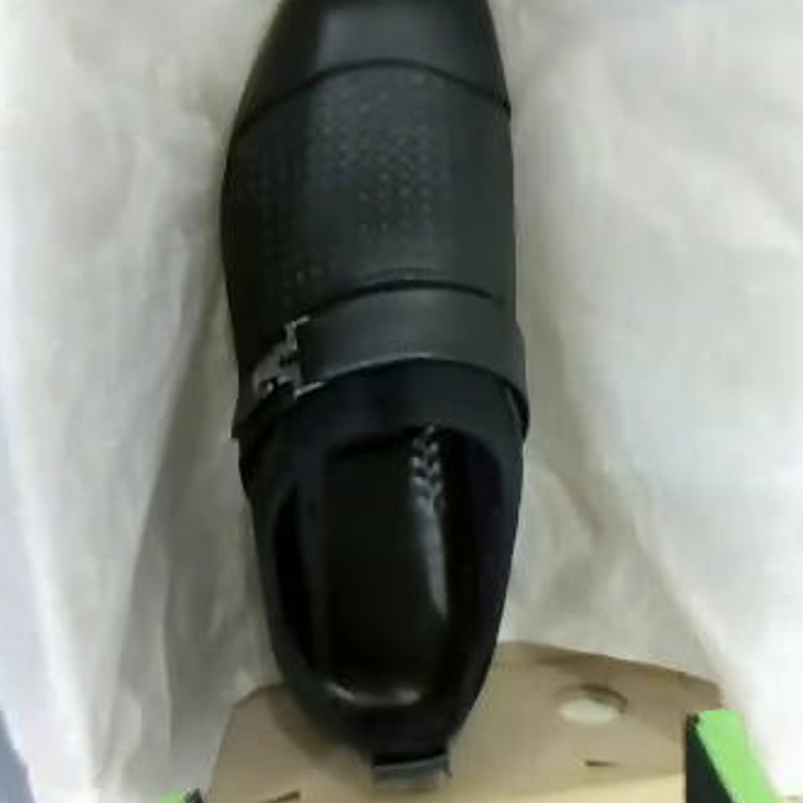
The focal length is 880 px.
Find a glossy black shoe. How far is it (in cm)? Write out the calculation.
Pixel: (366, 178)
Edges: (237, 345), (517, 329)
Apparent span = √((517 - 237)² + (345 - 329)²) = 280 px
True span ≈ 7.5 cm
Distance from the camera = focal length × true span / apparent span = 880 × 7.5 / 280 = 23.6 cm
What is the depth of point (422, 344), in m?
0.212
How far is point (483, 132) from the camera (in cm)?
22.8
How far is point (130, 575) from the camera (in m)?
0.223
